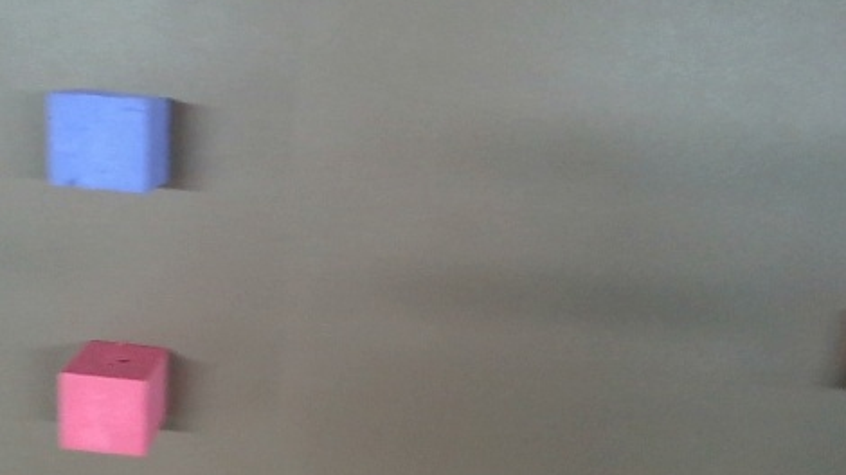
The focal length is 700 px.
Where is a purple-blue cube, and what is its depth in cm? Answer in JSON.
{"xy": [108, 139], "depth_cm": 43.2}
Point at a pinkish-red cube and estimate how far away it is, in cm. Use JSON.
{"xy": [112, 385], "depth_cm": 47.9}
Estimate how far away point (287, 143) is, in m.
0.491
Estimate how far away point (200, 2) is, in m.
0.465
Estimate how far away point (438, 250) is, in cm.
51.1
